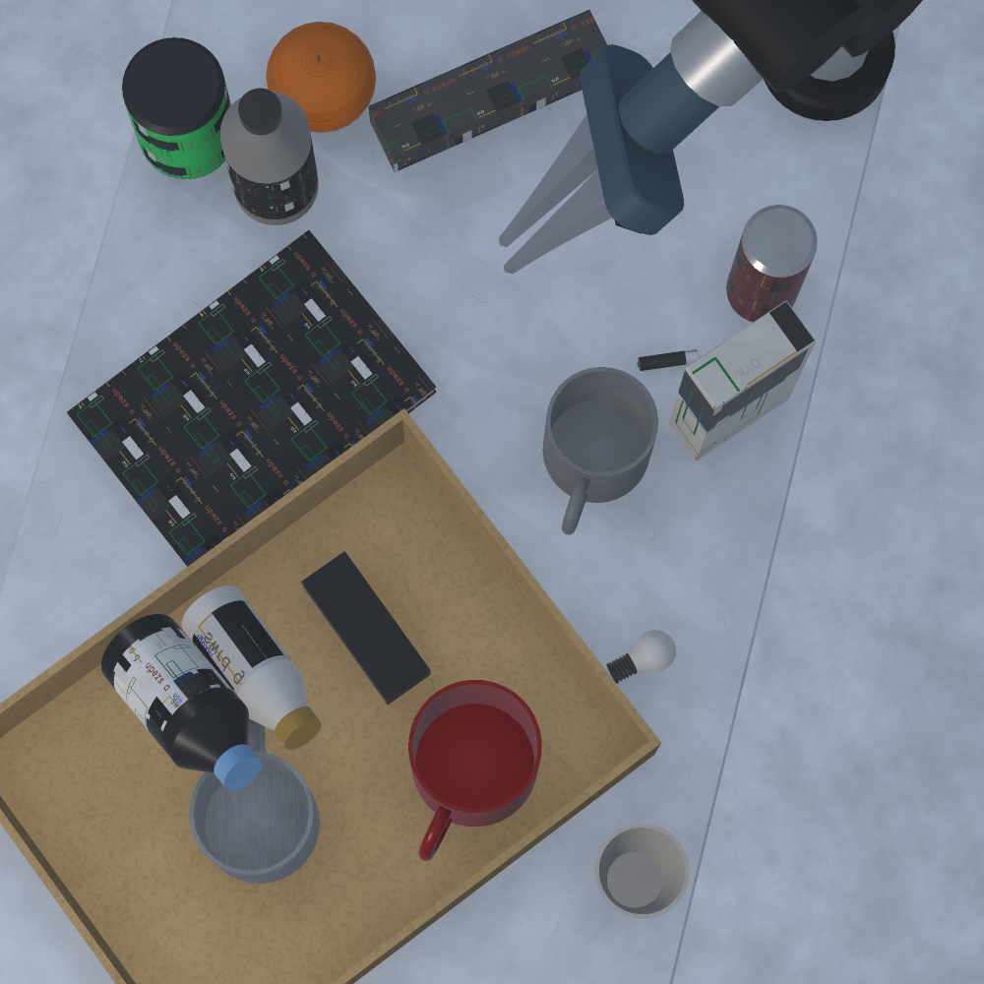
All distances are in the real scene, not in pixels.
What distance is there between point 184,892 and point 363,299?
453mm

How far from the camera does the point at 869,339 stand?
277.4 centimetres

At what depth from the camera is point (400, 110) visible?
2.123m

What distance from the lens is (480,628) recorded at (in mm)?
2079

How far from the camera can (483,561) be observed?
2.089m

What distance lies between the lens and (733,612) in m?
2.086

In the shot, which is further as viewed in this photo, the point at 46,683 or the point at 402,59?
the point at 402,59

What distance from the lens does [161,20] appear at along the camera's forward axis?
111.58 inches

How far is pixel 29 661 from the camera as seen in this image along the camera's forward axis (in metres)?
2.074

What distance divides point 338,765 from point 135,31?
1.041 m

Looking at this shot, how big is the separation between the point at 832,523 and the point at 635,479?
2.317ft

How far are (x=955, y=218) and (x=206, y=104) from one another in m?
1.002

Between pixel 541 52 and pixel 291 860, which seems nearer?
pixel 291 860

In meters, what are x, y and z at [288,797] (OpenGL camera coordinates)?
(-0.146, -0.219, -2.049)

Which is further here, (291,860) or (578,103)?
(578,103)

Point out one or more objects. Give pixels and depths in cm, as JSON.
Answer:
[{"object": "book", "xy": [250, 398], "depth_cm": 209.8}, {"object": "bottle", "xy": [270, 156], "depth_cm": 201.2}]

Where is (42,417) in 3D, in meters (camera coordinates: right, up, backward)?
(-0.433, 0.072, -2.752)

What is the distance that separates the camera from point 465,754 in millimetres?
2056
